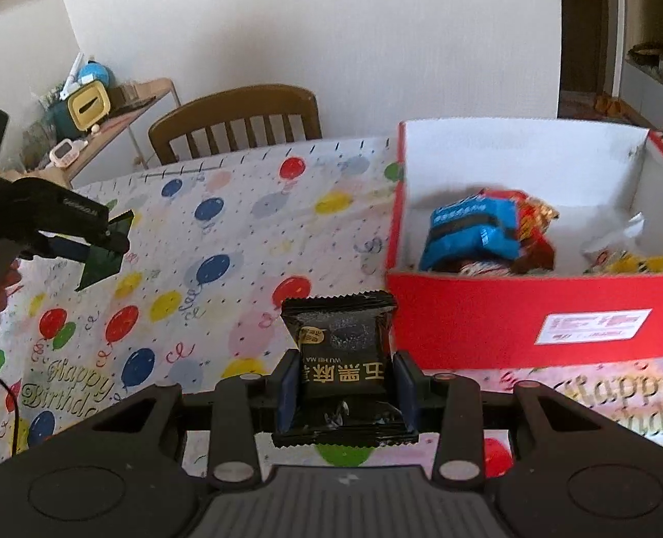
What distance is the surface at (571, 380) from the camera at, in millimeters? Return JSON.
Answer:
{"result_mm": 238}
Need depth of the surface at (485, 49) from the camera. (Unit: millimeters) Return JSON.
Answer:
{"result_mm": 957}
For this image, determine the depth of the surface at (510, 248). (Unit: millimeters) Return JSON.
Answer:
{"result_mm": 258}
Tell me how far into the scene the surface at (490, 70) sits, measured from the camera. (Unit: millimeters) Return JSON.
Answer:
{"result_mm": 1004}
